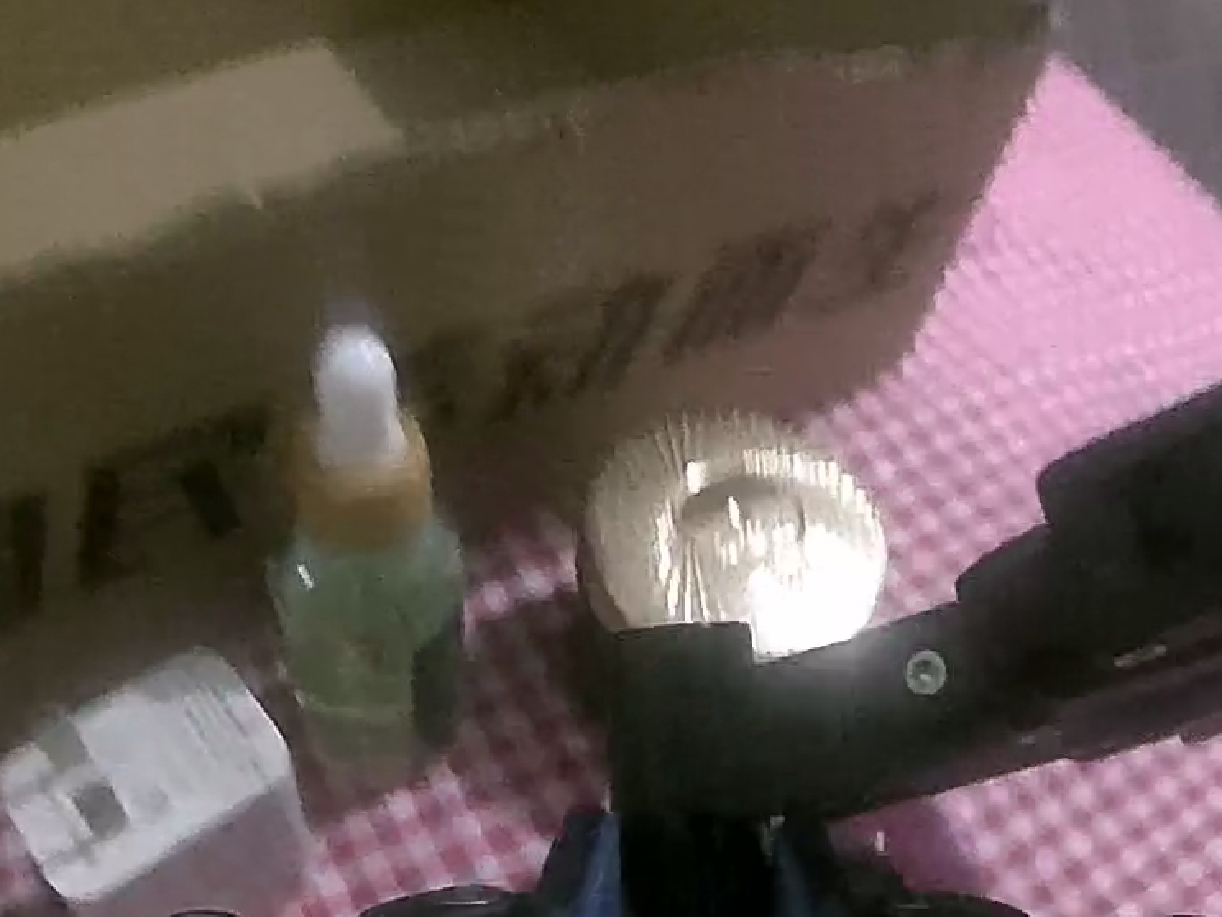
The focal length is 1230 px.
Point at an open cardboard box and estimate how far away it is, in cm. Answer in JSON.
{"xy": [71, 15], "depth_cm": 30.0}
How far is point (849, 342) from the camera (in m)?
0.28
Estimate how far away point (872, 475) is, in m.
0.29
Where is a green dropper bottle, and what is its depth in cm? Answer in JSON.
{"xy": [362, 590], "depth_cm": 18.1}
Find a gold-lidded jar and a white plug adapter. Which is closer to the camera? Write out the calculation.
Gold-lidded jar: at (736, 541), depth ≈ 21.8 cm
White plug adapter: at (153, 787), depth ≈ 16.7 cm
Comparison: 16.7 < 21.8
Closer: white plug adapter
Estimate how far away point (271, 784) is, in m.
0.17
